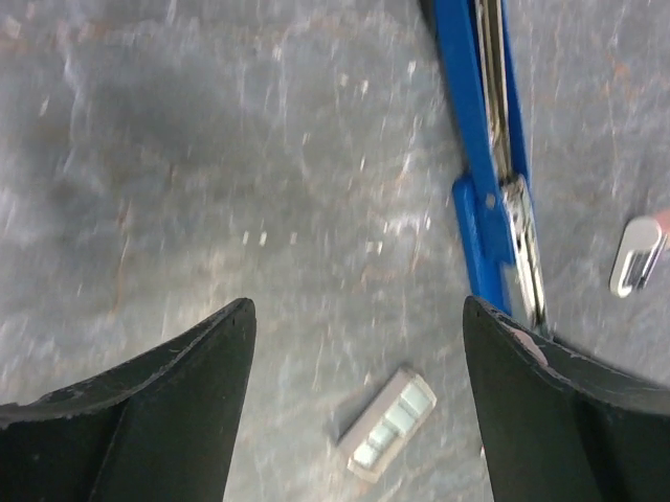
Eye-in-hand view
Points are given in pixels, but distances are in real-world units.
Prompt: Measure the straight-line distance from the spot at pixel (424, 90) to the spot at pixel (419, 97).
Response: About 0.4 cm.

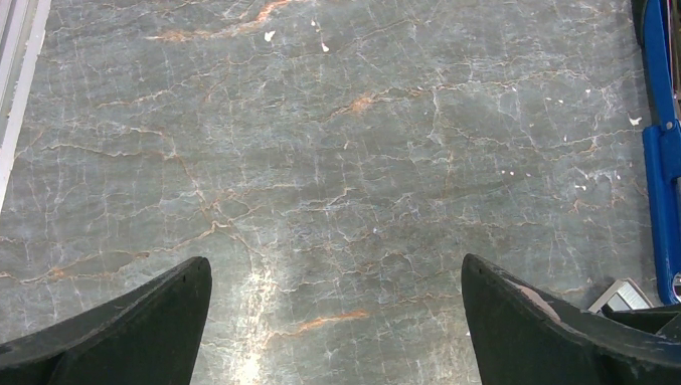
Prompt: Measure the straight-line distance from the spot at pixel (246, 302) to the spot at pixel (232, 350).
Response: About 3.7 cm.

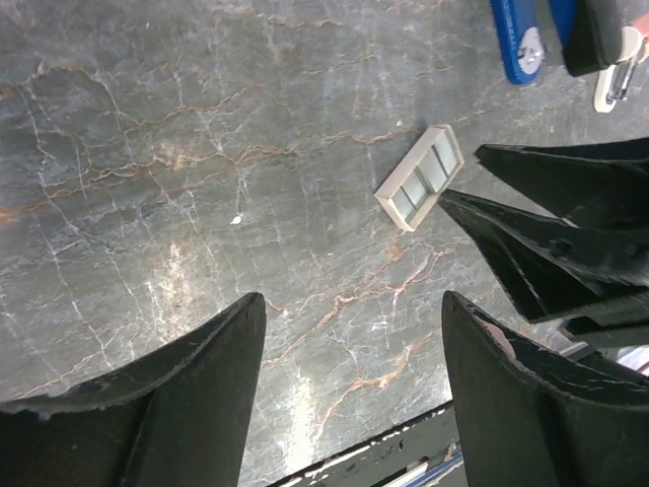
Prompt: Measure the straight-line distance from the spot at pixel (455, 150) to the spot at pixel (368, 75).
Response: About 7.1 cm.

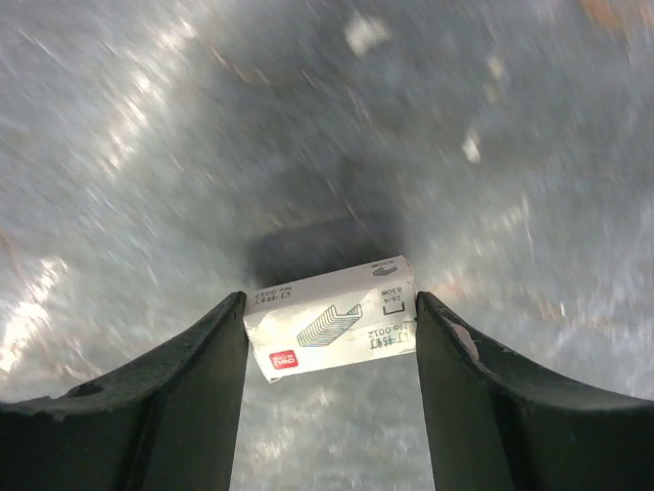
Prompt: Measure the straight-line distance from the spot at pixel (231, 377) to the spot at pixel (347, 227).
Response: About 6.1 cm.

